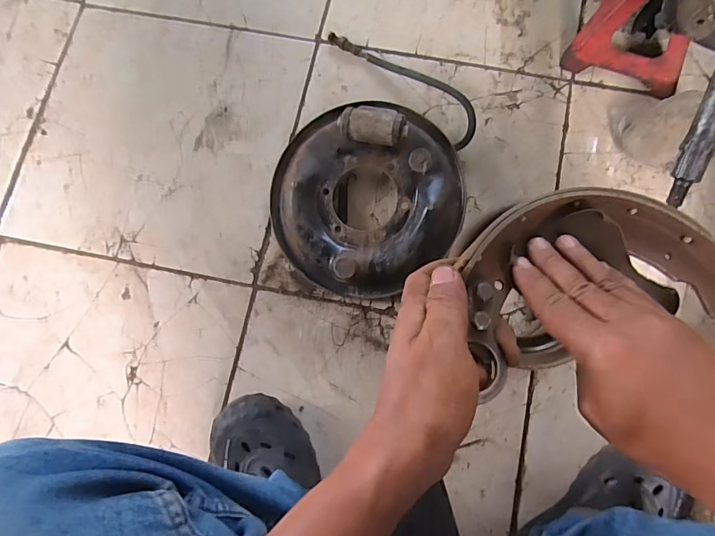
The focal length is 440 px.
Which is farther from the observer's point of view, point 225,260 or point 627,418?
point 225,260

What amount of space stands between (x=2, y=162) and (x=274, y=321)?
48.7 centimetres

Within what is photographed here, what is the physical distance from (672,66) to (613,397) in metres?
0.597

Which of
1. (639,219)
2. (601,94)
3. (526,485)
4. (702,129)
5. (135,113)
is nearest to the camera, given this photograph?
(639,219)

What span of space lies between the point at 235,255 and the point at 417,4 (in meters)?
0.487

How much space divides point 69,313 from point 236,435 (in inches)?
12.55

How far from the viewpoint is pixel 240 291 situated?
2.144 ft

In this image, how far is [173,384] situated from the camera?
0.648 meters

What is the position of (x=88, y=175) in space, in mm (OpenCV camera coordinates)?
(-402, -140, 709)

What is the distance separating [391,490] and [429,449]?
2.7cm

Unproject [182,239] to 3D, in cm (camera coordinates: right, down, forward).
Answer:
(-25.4, -4.2, 67.9)

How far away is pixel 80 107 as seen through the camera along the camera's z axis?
72.8cm

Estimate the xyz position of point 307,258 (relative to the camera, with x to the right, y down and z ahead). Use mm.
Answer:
(-68, -13, 633)

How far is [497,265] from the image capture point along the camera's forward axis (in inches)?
11.32

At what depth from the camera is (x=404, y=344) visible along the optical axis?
0.235 meters

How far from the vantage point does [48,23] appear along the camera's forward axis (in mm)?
753

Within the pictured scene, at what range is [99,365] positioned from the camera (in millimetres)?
656

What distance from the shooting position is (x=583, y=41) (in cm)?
61.8

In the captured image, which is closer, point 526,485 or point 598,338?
point 598,338

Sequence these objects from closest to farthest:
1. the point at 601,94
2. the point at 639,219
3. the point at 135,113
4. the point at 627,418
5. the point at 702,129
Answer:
the point at 627,418
the point at 639,219
the point at 702,129
the point at 601,94
the point at 135,113

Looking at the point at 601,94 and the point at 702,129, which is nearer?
the point at 702,129

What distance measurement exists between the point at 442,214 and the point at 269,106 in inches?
12.79

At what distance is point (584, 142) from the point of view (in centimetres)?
63.0
